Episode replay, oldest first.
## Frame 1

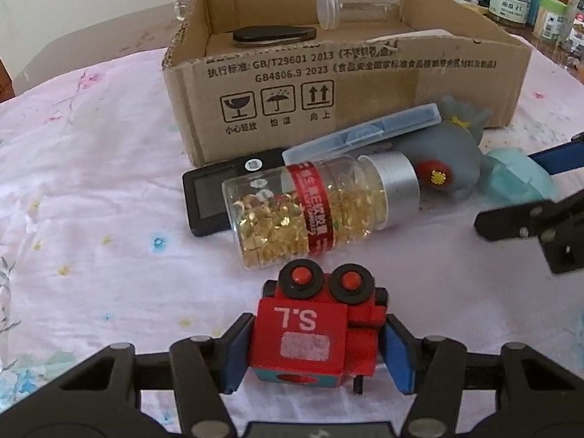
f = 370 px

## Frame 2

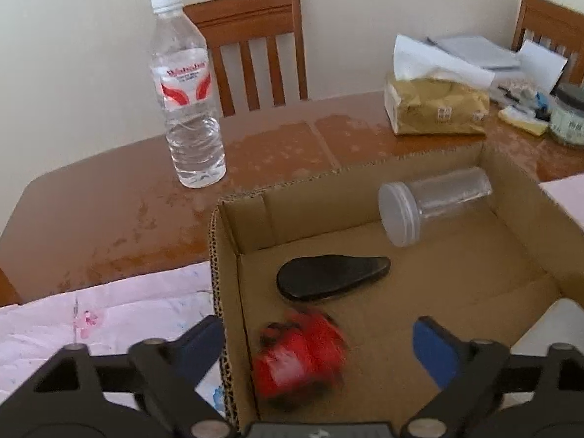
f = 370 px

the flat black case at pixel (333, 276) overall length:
3.4 inches
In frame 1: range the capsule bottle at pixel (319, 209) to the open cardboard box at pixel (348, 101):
3.7 inches
